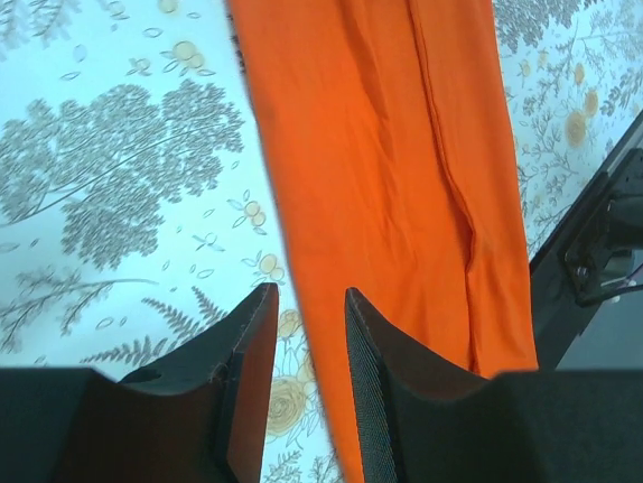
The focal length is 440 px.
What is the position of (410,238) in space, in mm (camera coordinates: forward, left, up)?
(337, -68, 3)

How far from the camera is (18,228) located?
204mm

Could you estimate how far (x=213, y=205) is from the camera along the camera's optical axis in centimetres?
25.6

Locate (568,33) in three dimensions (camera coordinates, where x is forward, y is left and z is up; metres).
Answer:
(0.437, -0.245, 0.207)

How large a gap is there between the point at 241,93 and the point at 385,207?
131 millimetres

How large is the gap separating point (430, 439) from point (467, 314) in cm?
34.4

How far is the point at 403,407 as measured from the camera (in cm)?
5.0

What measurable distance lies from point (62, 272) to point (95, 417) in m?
0.215

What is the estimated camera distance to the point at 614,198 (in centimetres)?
50.0

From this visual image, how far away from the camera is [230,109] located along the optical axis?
0.255 meters

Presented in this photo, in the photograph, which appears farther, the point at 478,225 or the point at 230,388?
the point at 478,225

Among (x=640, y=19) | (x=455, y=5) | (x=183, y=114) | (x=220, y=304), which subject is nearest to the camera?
(x=183, y=114)

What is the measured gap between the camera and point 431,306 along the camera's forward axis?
1.150 ft

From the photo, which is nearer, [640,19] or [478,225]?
[478,225]

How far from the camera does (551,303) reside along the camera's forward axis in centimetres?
46.7

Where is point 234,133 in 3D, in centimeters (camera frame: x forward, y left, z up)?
(25.8, 5.1, 6.3)

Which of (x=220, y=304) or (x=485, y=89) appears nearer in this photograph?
(x=220, y=304)

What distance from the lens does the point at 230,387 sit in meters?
0.071

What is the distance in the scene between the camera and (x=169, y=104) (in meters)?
0.236

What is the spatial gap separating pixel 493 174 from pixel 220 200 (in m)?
0.238

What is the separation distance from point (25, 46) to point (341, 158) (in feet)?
0.599

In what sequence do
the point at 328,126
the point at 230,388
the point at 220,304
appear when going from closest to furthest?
1. the point at 230,388
2. the point at 220,304
3. the point at 328,126

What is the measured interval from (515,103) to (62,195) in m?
0.374
